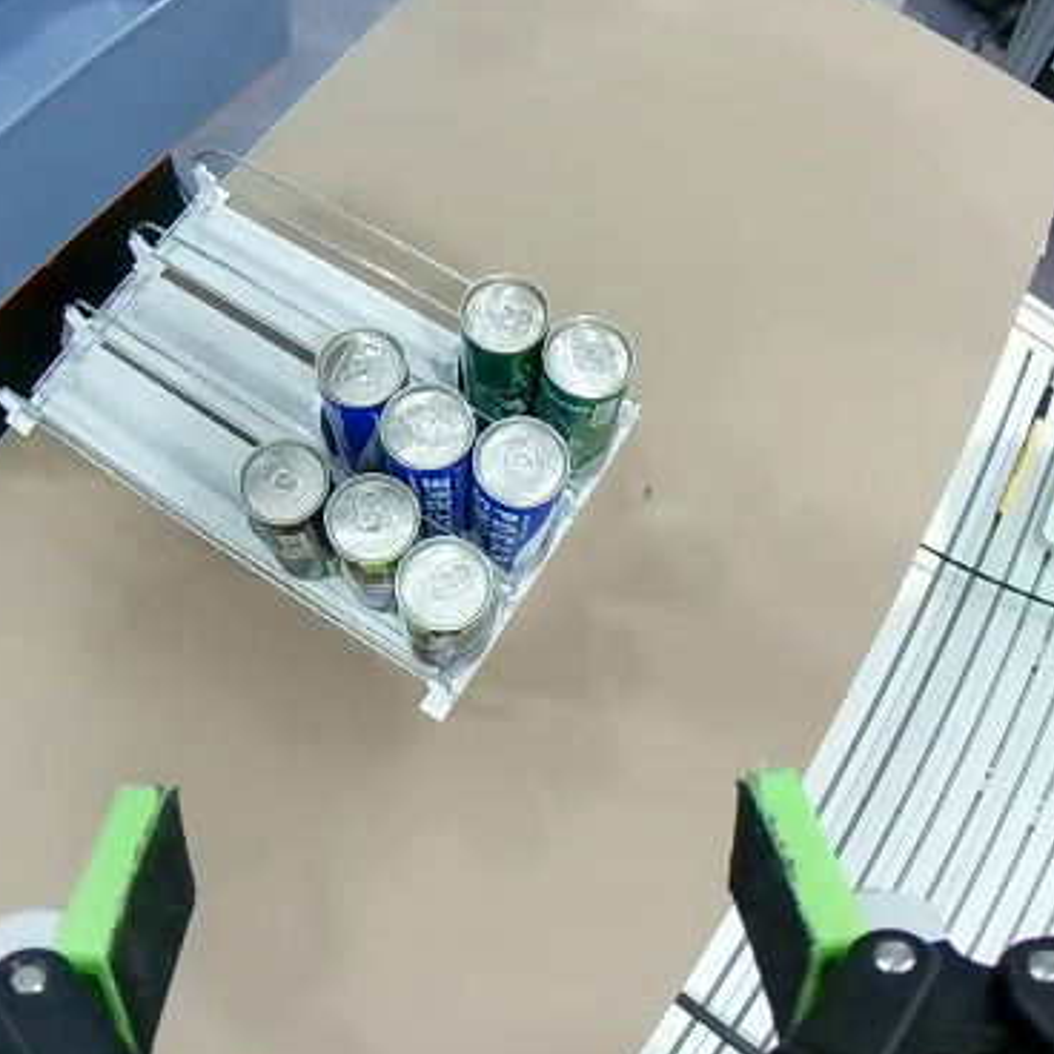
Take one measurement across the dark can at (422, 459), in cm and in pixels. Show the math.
Real span ≈ 4.3 cm
Opposite edges: (388, 459), (468, 459)
Span in the image = 468 - 388 = 80 px
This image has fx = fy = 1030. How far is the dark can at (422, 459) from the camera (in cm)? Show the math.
Depth = focal length * real span / span in the image = 1030 * 4.3 / 80 = 55.4 cm
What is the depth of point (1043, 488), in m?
0.842
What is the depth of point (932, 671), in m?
0.781
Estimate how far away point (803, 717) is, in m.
0.638
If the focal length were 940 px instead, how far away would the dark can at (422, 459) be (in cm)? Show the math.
Depth = focal length * real span / span in the image = 940 * 4.3 / 80 = 50.5 cm
